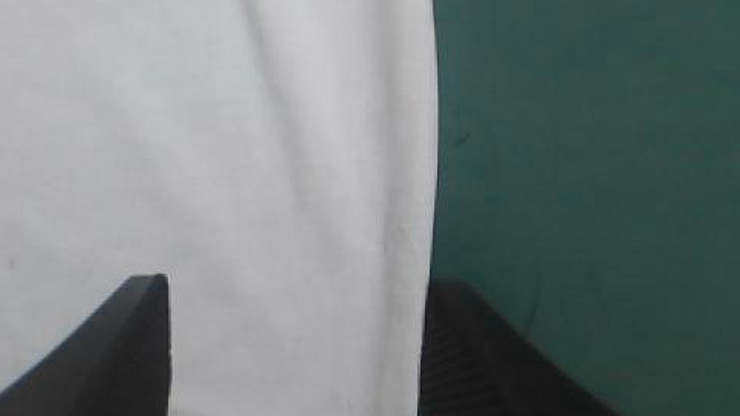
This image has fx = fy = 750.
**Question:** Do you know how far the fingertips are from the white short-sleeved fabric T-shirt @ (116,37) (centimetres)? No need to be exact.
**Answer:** 24 cm

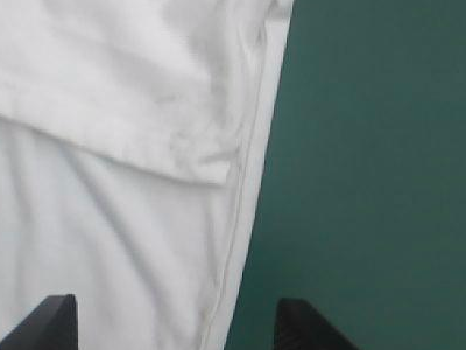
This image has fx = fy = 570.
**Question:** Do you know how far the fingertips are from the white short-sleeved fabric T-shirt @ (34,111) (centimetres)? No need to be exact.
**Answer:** 20 cm

